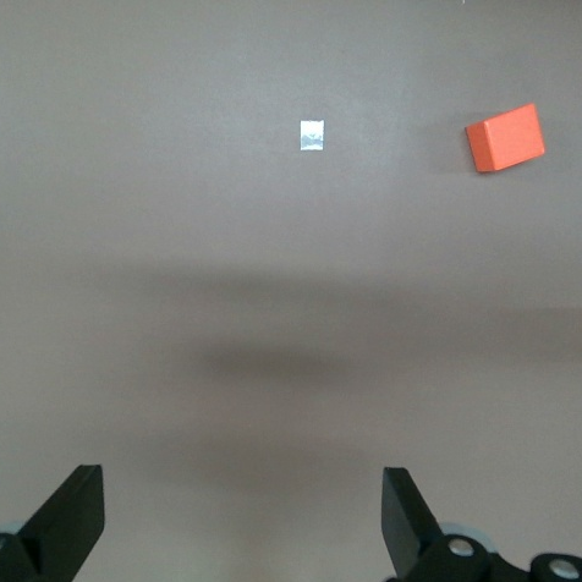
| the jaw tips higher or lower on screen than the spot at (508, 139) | Lower. |
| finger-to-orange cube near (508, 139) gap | 425 mm. |
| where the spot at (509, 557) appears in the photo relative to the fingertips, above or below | Below. |
